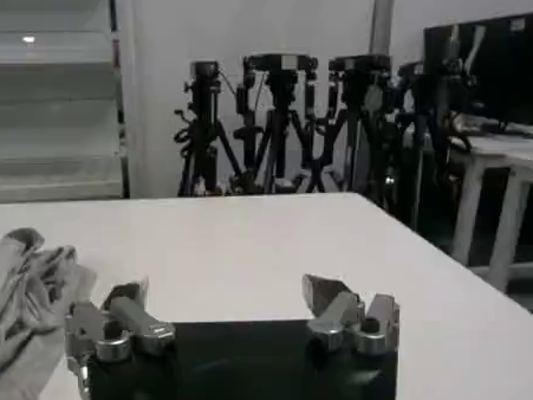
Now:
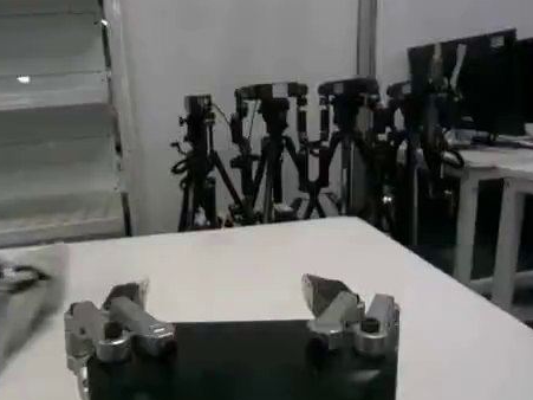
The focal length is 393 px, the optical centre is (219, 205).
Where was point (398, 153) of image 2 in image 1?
[405, 136]
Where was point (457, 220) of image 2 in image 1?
[459, 207]
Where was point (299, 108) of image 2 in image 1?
[308, 82]
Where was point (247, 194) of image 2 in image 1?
[249, 167]
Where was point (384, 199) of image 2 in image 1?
[387, 181]
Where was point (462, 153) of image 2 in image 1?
[470, 139]
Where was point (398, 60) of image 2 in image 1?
[414, 40]
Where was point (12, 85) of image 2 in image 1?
[17, 40]
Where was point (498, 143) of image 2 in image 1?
[508, 132]
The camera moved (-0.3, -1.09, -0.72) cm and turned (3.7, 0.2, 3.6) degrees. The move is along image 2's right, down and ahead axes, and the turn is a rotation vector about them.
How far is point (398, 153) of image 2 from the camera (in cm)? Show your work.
Same point in image 1: (405, 136)
Lens distortion: small
Corrected for the turn = (405, 136) rotated by (-3.7, -0.2, -3.6) degrees = (398, 151)
Disparity in y = 151 - 153 = -2 px, too small to triangulate
Estimated depth ≈ 140.1 cm
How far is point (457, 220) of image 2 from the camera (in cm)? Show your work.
Same point in image 1: (459, 207)
Lens distortion: small
Corrected for the turn = (459, 207) rotated by (-3.7, -0.2, -3.6) degrees = (458, 217)
Disparity in y = 217 - 220 = -3 px, too small to triangulate
Estimated depth ≈ 140.3 cm
